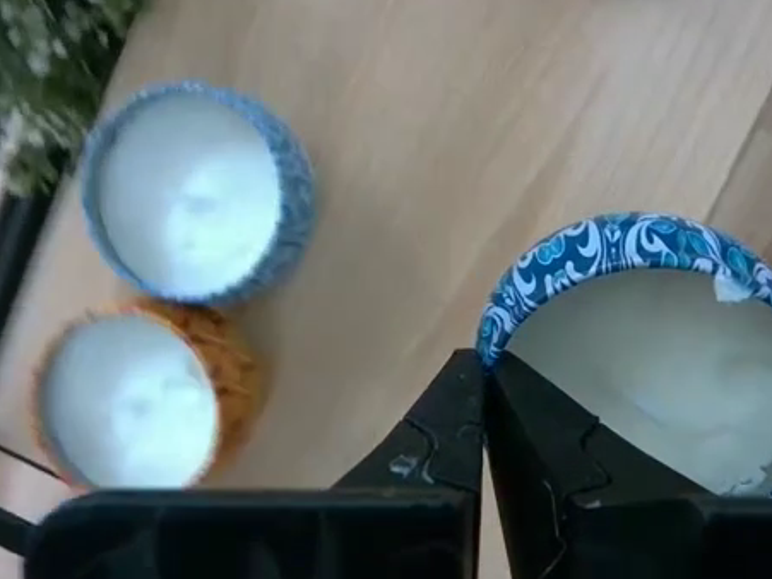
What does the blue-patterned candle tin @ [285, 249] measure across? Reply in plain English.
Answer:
A grasp on the blue-patterned candle tin @ [285, 249] requires a jaw opening of about 61 mm.
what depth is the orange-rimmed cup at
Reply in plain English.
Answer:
The distance from the camera to the orange-rimmed cup comes out to 154 mm.
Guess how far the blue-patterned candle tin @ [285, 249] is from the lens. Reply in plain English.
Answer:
In camera coordinates, the blue-patterned candle tin @ [285, 249] has a depth of 156 mm.
